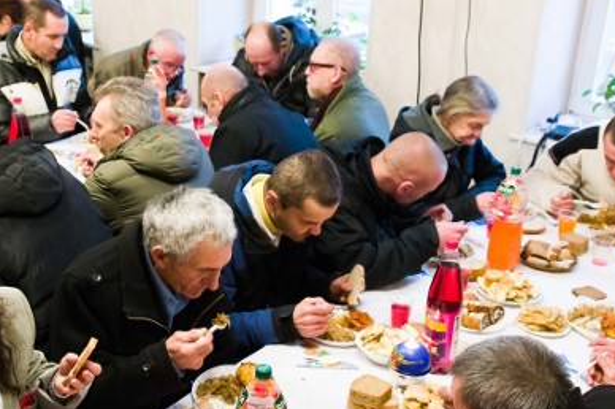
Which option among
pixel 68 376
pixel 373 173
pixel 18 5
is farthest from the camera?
pixel 18 5

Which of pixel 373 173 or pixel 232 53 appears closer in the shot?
pixel 373 173

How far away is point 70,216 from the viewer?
3.23 m

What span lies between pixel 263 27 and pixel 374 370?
130 inches

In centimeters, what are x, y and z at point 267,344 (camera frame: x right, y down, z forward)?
(-15, 51, 305)

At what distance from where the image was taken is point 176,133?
3858mm

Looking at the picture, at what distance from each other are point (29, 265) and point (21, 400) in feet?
2.36

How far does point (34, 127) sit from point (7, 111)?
7.5 inches

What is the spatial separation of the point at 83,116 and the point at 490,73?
9.29 ft

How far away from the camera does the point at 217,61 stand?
7.33 m

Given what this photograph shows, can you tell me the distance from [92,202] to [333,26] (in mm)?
3835

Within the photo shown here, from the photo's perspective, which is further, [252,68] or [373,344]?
[252,68]

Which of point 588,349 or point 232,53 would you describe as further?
point 232,53

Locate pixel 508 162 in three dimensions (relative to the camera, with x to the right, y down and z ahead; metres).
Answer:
(1.34, -0.28, 5.85)

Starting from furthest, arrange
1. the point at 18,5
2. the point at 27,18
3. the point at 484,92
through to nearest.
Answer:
1. the point at 18,5
2. the point at 27,18
3. the point at 484,92

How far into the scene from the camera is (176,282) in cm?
272

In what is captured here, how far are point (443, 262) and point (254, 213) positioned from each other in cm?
73

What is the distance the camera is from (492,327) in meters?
3.31

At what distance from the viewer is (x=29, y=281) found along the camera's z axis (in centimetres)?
305

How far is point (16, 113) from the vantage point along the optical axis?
5.17m

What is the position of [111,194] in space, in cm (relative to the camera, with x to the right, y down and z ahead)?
(-88, -5, 378)

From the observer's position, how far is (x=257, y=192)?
3.25 m

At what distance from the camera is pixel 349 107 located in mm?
5069
